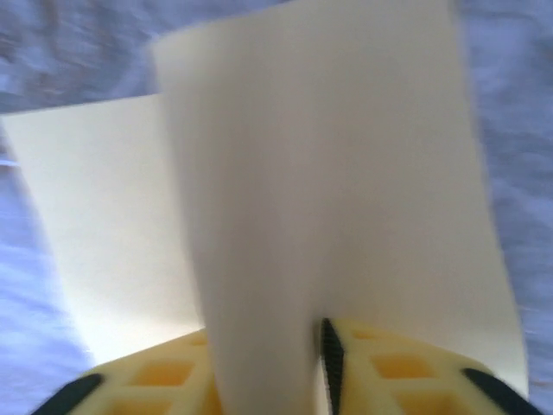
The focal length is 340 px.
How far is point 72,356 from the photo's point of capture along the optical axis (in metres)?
0.119

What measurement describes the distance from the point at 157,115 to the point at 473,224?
83 mm

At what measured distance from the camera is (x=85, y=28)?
0.079 meters

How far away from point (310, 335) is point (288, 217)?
36mm

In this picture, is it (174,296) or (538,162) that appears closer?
(538,162)

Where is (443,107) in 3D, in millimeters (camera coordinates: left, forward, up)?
(-37, 75, 22)

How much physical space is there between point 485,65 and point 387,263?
0.051m

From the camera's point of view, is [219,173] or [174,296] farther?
[174,296]

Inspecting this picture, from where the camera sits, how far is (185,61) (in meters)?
0.079

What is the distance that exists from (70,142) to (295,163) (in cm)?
6.1

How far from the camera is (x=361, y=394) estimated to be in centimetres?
6.1

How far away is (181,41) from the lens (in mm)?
77

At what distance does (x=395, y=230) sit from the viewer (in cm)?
8.7

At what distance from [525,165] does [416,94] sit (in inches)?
1.17

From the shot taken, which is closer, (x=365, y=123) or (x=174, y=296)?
(x=365, y=123)

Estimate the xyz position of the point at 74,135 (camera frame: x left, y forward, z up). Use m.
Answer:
(0.054, 0.089, 0.019)

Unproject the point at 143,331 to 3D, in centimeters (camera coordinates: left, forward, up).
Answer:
(4.6, 11.4, -4.2)

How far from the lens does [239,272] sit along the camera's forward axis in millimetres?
94

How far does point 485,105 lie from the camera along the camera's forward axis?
0.239ft

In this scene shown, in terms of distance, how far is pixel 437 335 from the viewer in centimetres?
9.5
